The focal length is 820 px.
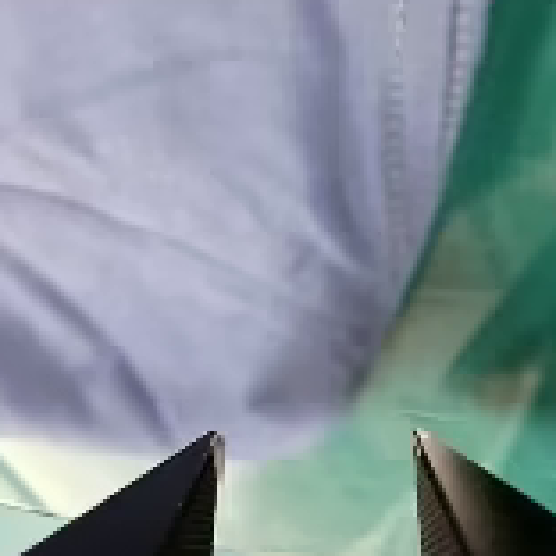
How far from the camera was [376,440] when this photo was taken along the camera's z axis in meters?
0.194

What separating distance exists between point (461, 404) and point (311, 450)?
0.049 meters

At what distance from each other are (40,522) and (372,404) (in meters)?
0.193

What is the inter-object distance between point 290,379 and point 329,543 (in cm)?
7.4

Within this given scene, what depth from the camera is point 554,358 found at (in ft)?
0.504

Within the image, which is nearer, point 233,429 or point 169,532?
point 169,532

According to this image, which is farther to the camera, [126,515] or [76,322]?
[76,322]

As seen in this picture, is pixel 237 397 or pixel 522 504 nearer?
pixel 522 504

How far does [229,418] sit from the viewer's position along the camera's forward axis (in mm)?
212

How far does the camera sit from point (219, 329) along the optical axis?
0.187 meters

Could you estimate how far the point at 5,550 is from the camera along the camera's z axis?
36.1cm

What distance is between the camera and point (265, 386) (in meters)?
0.196

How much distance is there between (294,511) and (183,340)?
0.070 m

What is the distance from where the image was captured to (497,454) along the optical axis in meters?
0.179

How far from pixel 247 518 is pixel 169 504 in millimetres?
128

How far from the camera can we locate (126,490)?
0.132 meters

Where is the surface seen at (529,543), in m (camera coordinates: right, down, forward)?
(0.037, 0.039, 0.117)

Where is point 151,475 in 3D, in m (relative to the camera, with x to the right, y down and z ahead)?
(-0.022, 0.034, 0.139)

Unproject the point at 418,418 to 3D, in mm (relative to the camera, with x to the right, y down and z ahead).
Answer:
(32, 32, 182)

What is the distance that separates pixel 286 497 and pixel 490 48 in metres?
0.148

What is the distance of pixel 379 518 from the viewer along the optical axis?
0.715 feet
